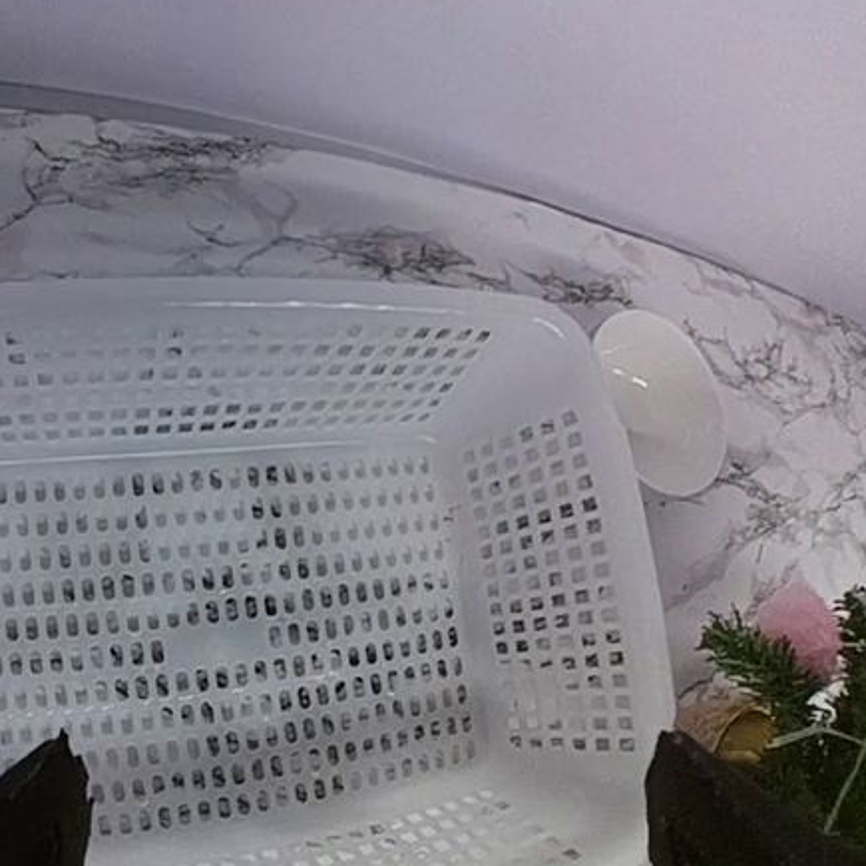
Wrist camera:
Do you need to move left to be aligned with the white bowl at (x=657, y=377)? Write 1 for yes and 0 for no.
0

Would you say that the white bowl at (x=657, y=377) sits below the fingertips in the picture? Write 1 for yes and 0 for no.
0.

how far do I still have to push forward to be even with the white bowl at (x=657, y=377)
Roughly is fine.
Moving straight along its axis, the tool tip reaches the level of the white bowl at (x=657, y=377) after 32 cm.

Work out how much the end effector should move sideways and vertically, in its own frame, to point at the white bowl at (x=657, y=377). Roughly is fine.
In gripper coordinates, pointing the fingers straight at the white bowl at (x=657, y=377) calls for a shift of 19 cm to the right and 5 cm down.

